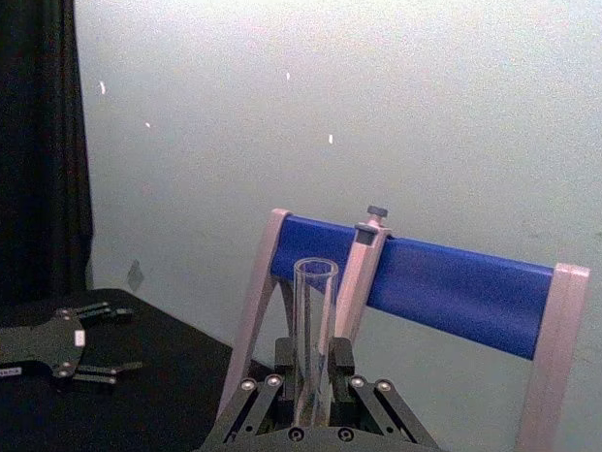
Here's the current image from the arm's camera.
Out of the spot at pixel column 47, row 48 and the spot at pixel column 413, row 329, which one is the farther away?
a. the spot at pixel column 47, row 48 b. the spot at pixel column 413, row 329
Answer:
a
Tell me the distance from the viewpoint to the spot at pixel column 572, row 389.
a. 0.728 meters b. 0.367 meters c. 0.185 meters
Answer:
b
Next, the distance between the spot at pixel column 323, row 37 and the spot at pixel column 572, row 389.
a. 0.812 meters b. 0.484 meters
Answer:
b
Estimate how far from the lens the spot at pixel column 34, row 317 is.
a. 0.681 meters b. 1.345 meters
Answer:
a
